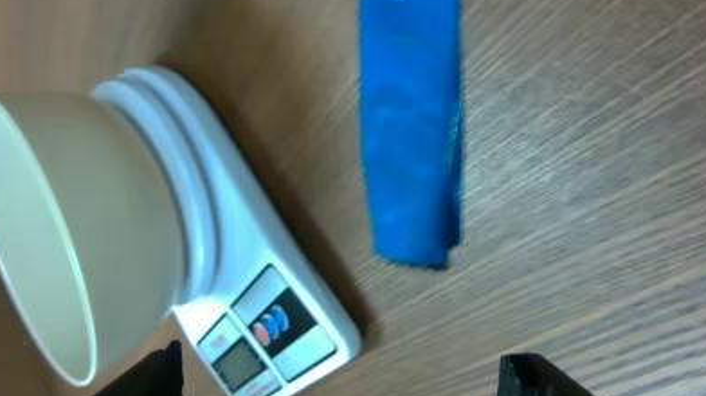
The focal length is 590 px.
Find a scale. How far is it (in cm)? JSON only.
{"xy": [265, 321], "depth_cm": 32.0}
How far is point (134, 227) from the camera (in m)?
0.279
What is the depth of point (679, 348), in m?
0.182
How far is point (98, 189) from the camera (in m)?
0.269
